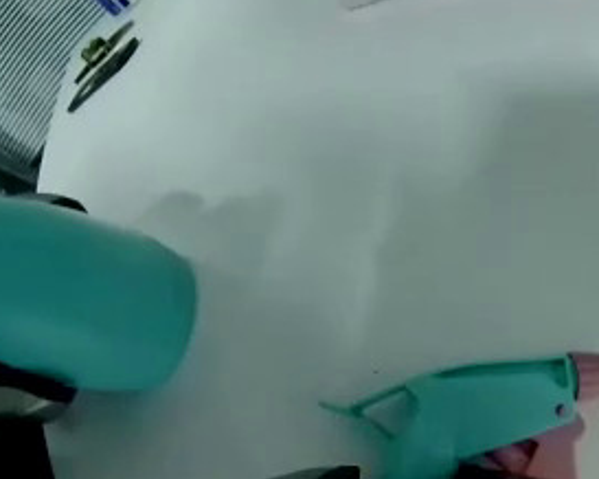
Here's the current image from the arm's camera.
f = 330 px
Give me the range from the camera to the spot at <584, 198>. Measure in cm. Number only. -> 9.5
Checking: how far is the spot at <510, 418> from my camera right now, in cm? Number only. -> 7.6
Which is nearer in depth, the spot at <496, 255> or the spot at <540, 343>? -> spot at <540, 343>
